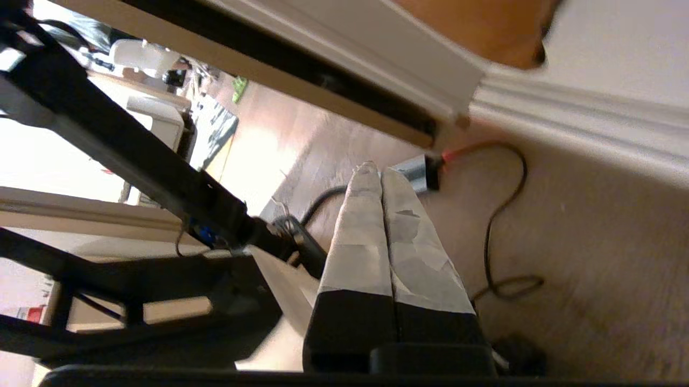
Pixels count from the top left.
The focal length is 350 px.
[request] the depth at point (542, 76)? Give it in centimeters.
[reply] Around 70.0 centimeters.
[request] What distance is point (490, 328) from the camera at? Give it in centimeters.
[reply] I'd say 75.4 centimeters.
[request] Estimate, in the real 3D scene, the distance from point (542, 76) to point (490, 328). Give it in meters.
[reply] Estimated: 0.541 meters.
